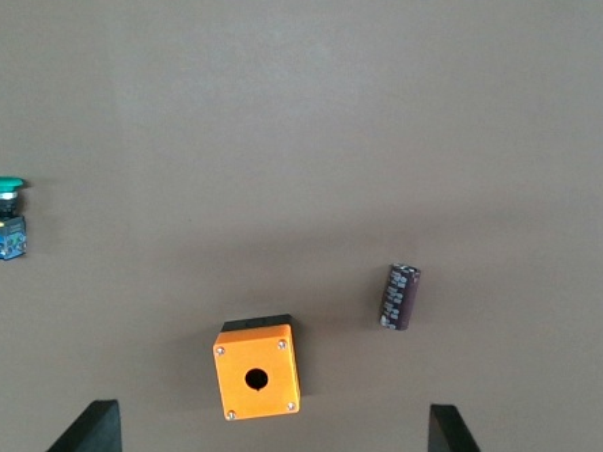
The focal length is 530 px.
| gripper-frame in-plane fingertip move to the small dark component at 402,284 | right by 0.101 m, down by 0.039 m |
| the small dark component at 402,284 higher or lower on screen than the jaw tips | higher |
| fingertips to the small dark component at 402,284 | 0.369 m |
